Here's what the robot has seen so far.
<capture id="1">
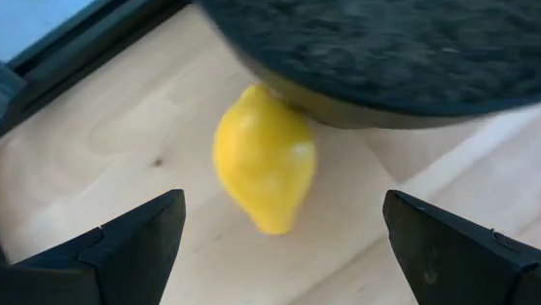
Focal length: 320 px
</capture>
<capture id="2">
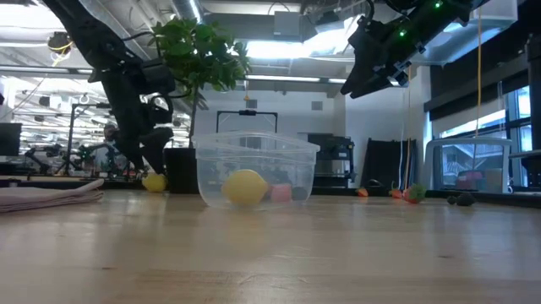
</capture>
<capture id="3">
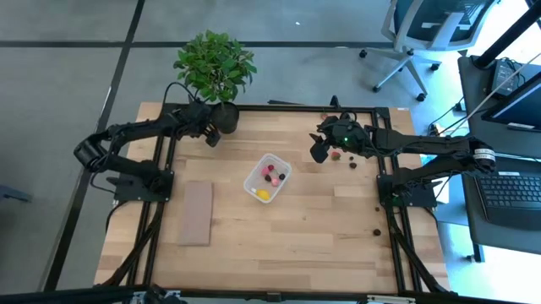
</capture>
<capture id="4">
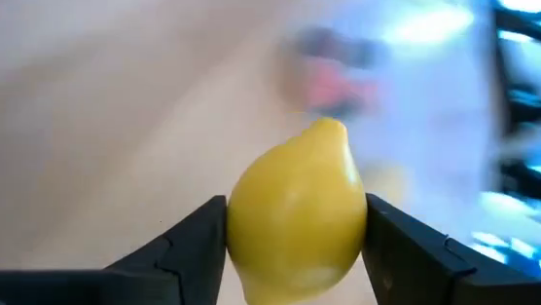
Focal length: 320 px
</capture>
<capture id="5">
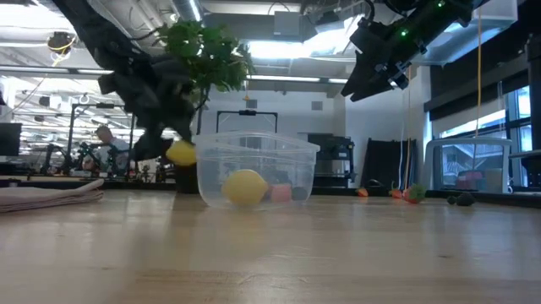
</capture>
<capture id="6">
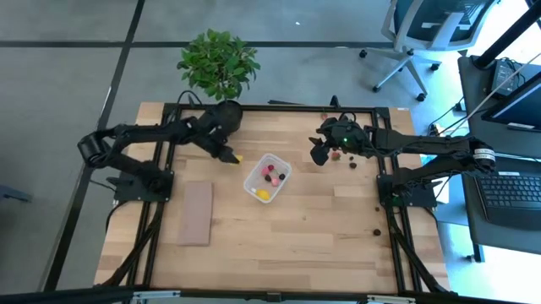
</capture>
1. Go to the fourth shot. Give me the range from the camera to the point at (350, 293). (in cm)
27.8 centimeters, roughly.
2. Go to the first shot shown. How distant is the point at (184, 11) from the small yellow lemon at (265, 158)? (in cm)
Around 11.6 centimeters, point to point.
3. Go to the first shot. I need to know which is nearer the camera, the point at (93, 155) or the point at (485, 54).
The point at (485, 54) is the nearer one.
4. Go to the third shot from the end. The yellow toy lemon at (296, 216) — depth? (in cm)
Its depth is about 8.4 centimeters.
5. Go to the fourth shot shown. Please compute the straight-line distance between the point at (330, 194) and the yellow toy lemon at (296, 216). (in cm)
I get 1.1 centimeters.
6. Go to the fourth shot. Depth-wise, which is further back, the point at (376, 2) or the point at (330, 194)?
The point at (376, 2) sits farther back.
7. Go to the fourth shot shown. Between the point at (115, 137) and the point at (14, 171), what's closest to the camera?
That's the point at (14, 171).
